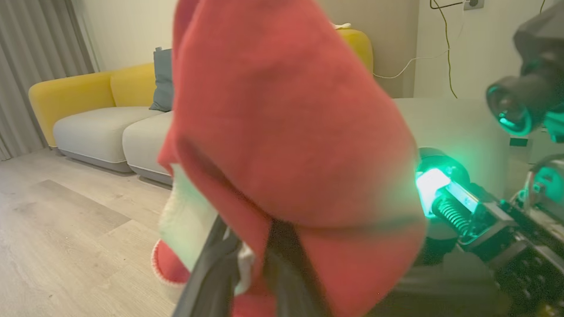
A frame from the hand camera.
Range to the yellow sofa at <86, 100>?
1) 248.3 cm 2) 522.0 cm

1) 248.3 cm

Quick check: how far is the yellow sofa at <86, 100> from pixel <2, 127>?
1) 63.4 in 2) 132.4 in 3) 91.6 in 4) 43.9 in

4) 43.9 in

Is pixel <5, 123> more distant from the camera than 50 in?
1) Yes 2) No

1) Yes

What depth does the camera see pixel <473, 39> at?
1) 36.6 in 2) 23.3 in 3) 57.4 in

3) 57.4 in

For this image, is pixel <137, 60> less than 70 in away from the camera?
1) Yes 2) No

2) No

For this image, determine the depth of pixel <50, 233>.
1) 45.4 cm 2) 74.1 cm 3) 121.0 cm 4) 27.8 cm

3) 121.0 cm

